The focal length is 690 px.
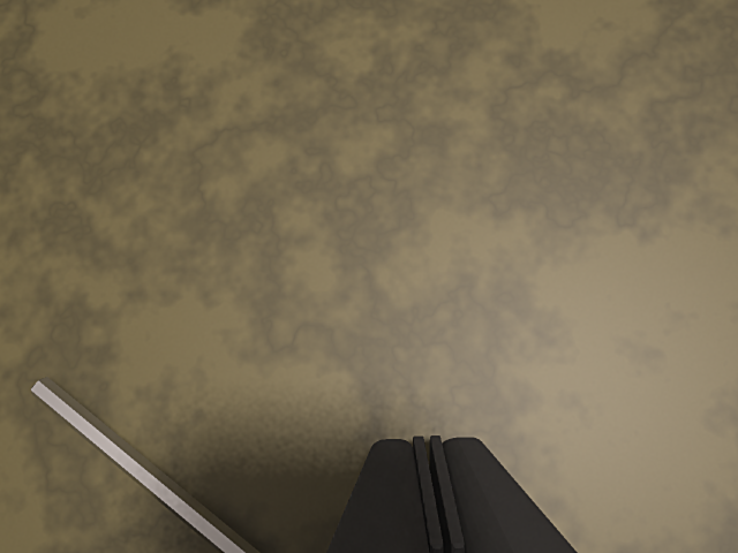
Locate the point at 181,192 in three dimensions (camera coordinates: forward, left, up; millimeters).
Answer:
(121, 33, 15)

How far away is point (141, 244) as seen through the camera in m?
0.119

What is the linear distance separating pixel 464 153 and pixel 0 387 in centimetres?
8.7

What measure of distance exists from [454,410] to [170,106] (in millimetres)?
73

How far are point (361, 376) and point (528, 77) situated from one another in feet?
0.192

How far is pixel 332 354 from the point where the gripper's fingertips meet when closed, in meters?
0.022

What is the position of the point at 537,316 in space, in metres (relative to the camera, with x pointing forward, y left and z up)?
(0.110, -0.027, -0.006)

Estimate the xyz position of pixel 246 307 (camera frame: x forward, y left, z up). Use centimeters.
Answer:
(11.5, 2.0, -0.5)

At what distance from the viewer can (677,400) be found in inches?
4.12

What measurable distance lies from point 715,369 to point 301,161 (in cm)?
7.4

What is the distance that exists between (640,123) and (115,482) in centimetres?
10.3

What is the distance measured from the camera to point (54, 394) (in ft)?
0.364

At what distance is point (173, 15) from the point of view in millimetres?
130

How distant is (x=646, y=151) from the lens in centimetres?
11.4

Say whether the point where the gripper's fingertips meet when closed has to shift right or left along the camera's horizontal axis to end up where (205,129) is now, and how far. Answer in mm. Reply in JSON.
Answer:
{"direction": "left", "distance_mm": 37}

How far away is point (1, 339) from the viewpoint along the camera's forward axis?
0.386 ft

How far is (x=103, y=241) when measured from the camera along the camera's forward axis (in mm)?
120

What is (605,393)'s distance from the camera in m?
0.106

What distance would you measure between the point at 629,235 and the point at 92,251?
90mm

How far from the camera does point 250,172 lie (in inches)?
4.74

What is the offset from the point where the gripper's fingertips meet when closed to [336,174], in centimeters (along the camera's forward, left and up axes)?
(1.6, 1.4, 4.5)
